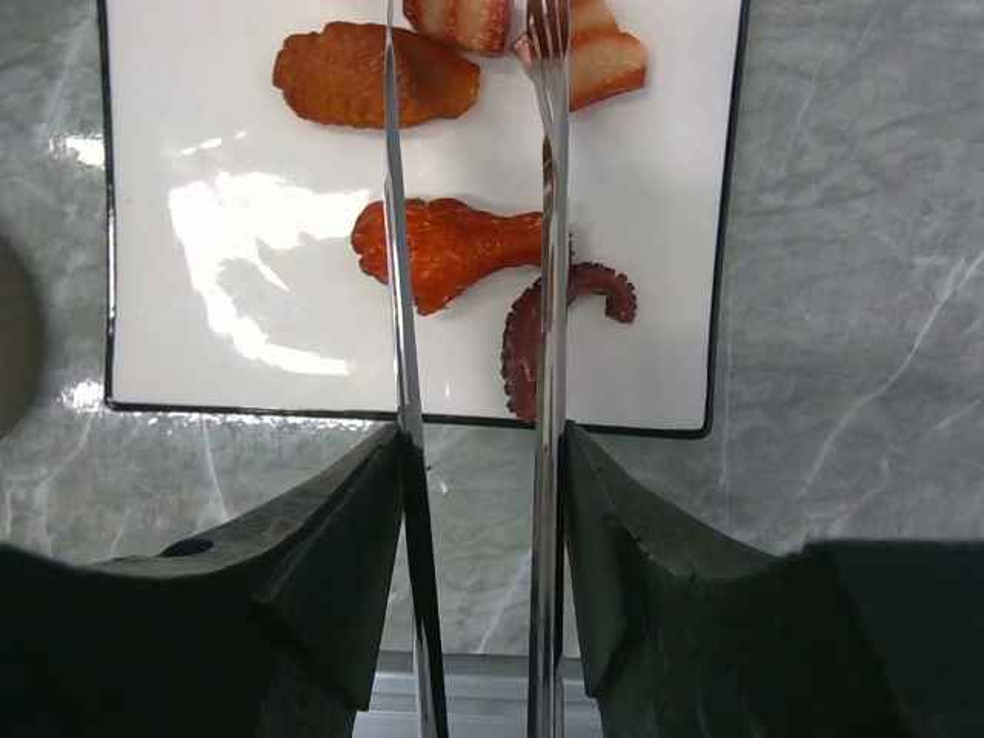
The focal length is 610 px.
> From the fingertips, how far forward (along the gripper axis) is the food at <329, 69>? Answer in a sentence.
Ignoring sideways offset, the food at <329, 69> is ahead of the fingertips along the tool axis by 117 mm.
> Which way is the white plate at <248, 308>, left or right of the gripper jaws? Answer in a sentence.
With the gripper as reference, the white plate sits to the left.
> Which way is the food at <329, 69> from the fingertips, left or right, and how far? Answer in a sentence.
In the left-right direction, the food at <329, 69> is displaced from the claw by 52 mm left.
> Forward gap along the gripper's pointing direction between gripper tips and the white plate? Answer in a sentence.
The axial distance from the jaws to the white plate is 70 mm.
